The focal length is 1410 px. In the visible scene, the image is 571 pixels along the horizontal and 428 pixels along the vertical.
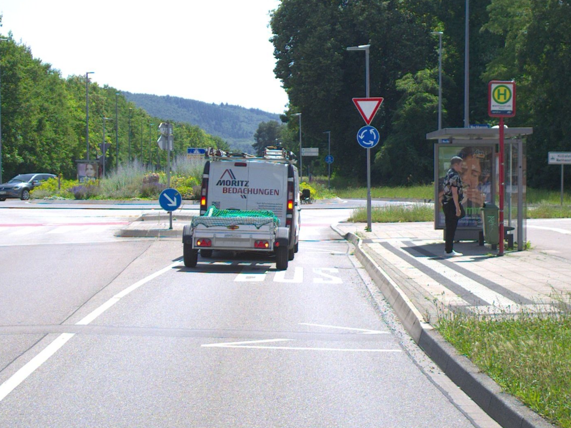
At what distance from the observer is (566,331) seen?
12408 millimetres

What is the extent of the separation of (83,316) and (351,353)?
12.9 ft

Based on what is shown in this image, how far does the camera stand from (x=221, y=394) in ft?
33.4

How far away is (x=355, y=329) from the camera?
1518 centimetres

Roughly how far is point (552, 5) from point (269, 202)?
52.9 m

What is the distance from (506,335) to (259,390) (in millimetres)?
2985

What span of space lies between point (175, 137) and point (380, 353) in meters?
33.8

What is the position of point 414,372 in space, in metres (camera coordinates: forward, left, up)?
(11.66, -1.07, -1.30)

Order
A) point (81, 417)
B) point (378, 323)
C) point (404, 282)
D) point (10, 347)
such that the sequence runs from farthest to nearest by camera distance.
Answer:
1. point (404, 282)
2. point (378, 323)
3. point (10, 347)
4. point (81, 417)

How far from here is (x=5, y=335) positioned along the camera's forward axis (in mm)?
13657

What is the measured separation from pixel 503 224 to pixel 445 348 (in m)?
12.9

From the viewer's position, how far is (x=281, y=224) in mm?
23050

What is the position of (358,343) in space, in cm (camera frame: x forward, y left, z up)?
(1383, -72, -127)

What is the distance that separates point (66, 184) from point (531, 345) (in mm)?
53842

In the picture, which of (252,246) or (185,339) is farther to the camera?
(252,246)

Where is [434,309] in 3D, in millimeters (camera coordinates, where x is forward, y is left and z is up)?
(15646, -1654, -1058)

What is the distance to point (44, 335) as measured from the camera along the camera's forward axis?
13.6 metres

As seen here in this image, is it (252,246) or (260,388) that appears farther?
(252,246)

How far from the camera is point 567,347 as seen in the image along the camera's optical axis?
1161 cm

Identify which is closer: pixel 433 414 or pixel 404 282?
pixel 433 414

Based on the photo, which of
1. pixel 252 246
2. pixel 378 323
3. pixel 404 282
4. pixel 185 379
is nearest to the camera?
pixel 185 379

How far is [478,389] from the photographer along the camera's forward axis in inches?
393

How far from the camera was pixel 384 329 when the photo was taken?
597 inches
